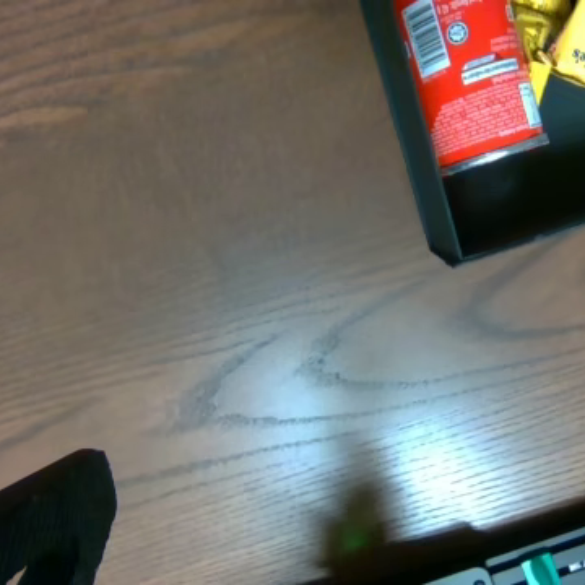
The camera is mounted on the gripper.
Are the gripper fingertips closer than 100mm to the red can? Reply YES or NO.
NO.
